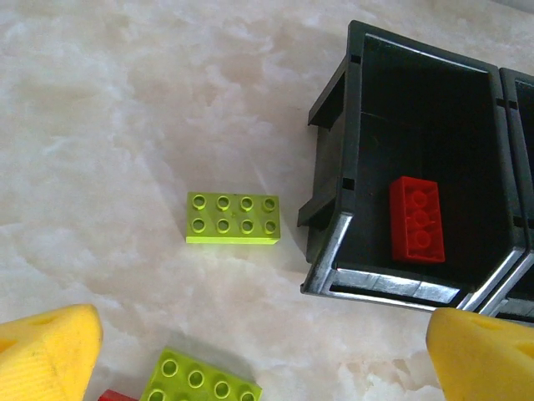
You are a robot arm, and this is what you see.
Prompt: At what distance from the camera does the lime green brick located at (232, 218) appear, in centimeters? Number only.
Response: 22.3

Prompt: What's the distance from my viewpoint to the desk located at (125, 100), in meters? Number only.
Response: 0.254

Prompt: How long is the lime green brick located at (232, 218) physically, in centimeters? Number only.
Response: 6.2

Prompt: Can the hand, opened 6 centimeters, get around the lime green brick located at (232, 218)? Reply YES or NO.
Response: YES

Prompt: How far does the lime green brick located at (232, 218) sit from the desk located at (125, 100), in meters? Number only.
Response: 0.128

